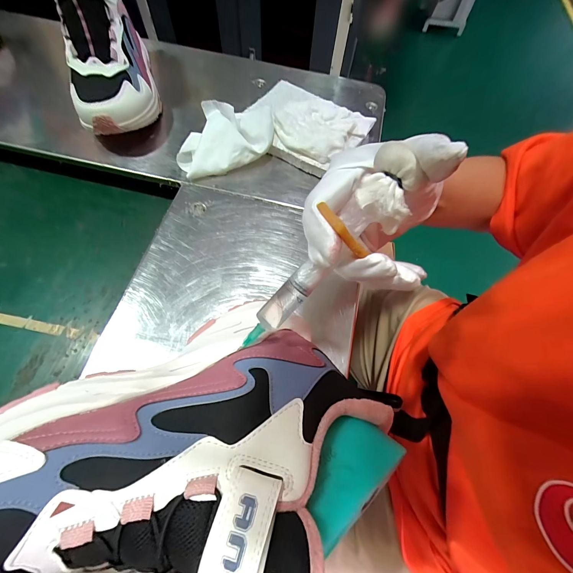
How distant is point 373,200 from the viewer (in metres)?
0.154

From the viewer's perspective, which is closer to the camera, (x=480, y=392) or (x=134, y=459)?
(x=134, y=459)

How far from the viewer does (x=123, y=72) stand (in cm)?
35.5

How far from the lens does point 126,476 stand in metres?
0.125

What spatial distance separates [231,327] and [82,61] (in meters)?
0.384

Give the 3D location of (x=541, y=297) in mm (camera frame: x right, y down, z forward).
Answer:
(174, 7, 196)

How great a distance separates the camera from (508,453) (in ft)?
0.599

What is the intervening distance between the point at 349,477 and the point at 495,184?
0.333 m

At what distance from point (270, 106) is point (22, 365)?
1.337 ft

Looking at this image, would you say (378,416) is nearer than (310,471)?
No

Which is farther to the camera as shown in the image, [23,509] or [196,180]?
[196,180]

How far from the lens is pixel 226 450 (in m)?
0.134

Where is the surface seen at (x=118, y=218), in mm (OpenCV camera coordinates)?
(-218, -88, 373)

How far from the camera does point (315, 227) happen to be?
0.159m

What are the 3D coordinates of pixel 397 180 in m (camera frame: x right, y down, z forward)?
(0.061, -0.058, 0.157)

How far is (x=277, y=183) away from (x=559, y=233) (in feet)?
0.935

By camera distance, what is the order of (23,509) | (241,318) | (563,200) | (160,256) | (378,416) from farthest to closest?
(160,256) > (563,200) > (241,318) > (378,416) > (23,509)

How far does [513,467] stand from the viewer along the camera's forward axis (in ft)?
0.582

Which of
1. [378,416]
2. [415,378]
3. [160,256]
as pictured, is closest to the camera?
[378,416]

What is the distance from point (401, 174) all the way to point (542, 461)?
7.21 inches

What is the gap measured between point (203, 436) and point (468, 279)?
0.545 m

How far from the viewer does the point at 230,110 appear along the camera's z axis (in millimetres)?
366

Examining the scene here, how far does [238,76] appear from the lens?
453mm
